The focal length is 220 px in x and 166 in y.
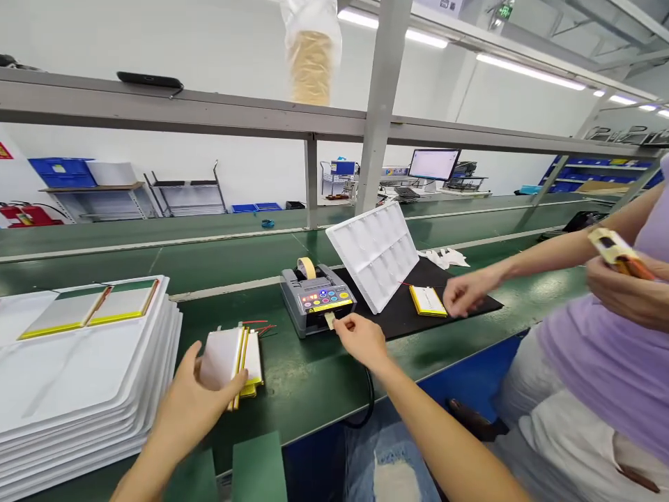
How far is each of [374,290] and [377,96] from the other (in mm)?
563

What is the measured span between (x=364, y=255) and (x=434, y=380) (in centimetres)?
93.2

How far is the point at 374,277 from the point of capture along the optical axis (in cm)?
55.6

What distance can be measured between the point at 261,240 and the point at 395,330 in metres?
0.663

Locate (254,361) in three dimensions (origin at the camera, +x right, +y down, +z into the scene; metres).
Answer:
(-0.140, 0.255, 0.379)

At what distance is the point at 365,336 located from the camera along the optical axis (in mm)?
348

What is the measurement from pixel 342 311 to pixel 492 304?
0.437 meters

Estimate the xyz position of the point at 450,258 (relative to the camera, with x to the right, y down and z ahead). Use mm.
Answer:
(442, 38, 845)

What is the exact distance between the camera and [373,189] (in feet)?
1.879

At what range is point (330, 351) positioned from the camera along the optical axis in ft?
1.464

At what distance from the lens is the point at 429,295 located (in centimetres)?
59.3

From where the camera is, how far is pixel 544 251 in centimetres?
41.5

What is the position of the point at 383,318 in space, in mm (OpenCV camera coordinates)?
(116, 215, 529)

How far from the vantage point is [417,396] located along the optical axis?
11.20 inches

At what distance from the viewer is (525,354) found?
439 mm

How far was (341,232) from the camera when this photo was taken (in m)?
0.484
